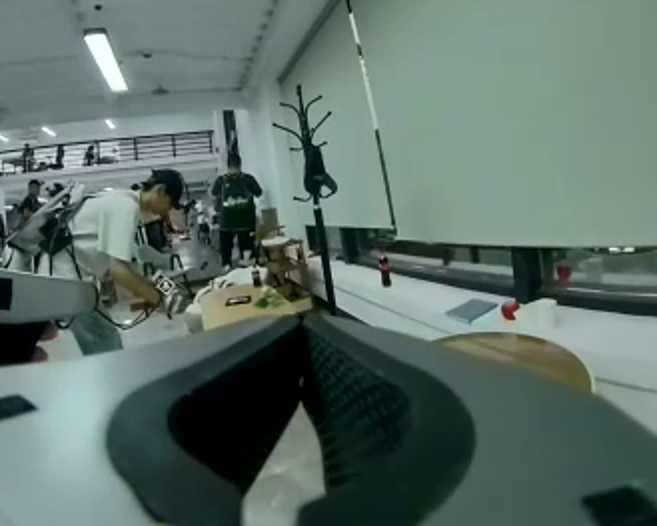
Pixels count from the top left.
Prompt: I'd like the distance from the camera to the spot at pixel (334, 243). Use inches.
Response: 126.0 inches

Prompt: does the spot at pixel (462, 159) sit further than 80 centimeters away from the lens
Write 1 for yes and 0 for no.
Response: 1

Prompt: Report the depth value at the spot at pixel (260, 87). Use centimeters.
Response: 319.4 centimeters

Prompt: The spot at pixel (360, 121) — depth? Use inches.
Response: 76.9 inches

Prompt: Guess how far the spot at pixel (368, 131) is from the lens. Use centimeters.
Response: 189.9 centimeters

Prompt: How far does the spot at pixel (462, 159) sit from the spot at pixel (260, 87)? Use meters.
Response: 2.899 meters

